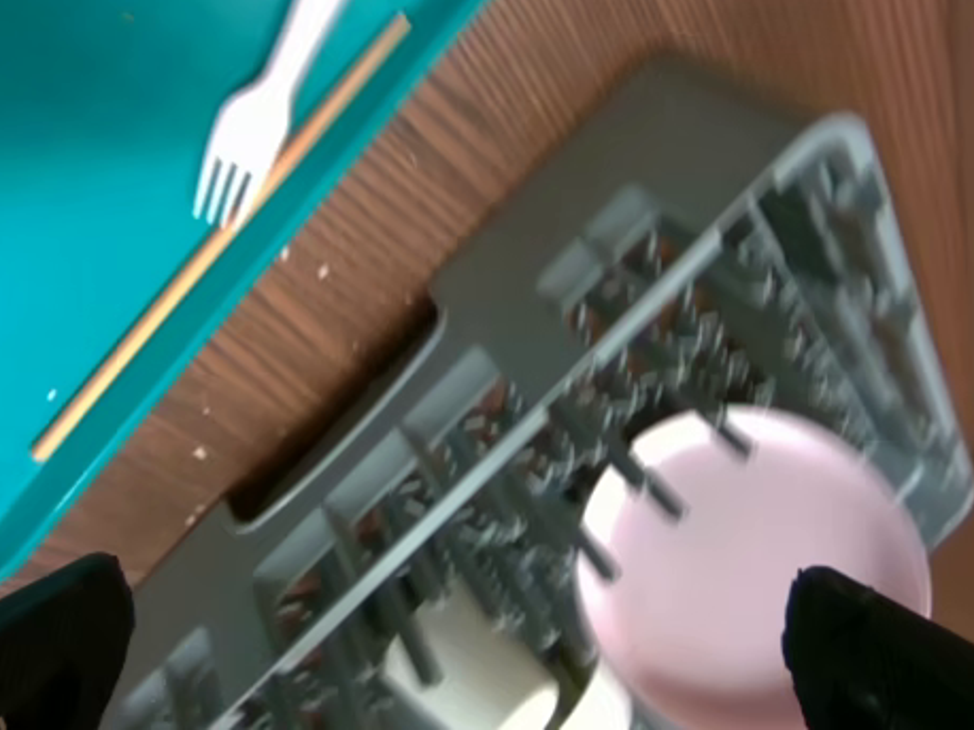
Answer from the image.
> Which way should the gripper drift, right or left, to steer clear of the teal tray at pixel (1,92)?
right
> If the gripper moved sideways into the fork at pixel (252,124), which side of the gripper, left or right, would trail behind the contact, as the camera sees it?
right
